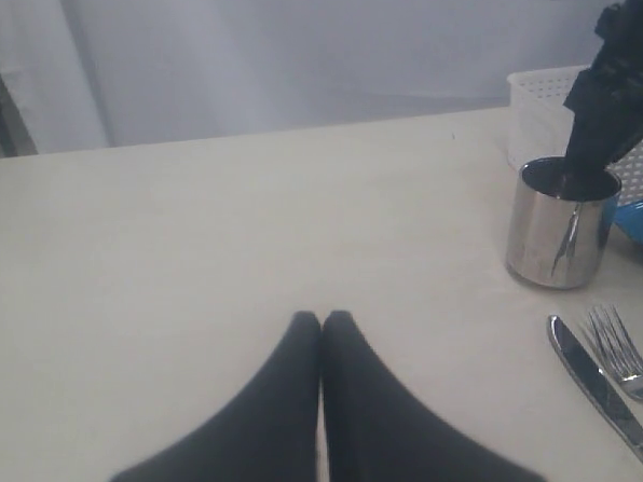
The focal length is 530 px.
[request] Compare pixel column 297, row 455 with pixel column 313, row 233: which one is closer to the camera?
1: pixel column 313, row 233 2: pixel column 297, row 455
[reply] 2
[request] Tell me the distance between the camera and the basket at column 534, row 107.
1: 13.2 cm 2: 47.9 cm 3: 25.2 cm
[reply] 2
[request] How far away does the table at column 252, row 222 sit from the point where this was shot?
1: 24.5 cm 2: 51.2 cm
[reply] 2
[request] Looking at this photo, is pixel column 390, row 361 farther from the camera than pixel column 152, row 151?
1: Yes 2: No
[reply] 2
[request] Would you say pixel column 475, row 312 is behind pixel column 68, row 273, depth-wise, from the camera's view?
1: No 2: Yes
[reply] 1
